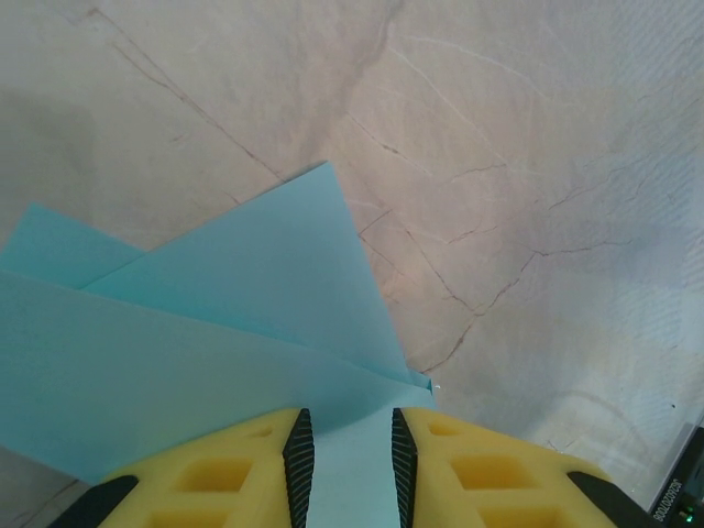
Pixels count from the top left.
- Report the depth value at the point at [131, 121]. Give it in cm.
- 6.5 cm
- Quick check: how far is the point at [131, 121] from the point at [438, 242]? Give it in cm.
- 7.7 cm
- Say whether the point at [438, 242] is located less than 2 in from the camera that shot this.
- No
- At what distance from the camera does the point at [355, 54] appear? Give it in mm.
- 88 mm
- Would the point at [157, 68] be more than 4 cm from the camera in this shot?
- Yes
